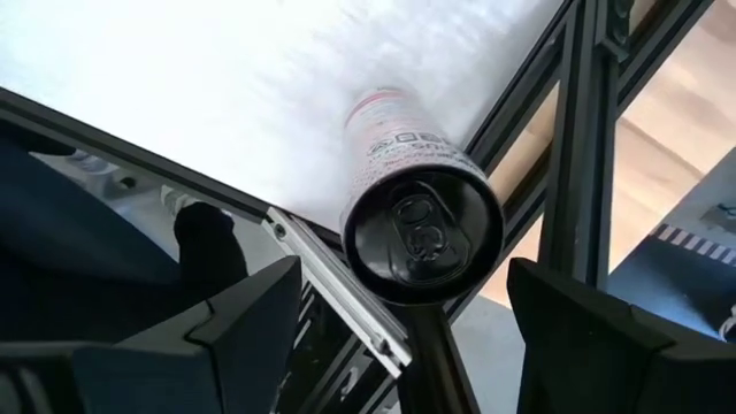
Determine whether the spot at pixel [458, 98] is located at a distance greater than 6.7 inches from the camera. yes
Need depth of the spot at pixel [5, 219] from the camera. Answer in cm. 30.5 centimeters
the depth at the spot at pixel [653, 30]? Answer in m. 0.214 meters
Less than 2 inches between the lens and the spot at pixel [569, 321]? no
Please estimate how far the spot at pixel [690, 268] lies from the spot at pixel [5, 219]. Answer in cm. 197.2 centimeters
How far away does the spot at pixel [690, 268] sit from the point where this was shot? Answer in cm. 147.3 centimeters
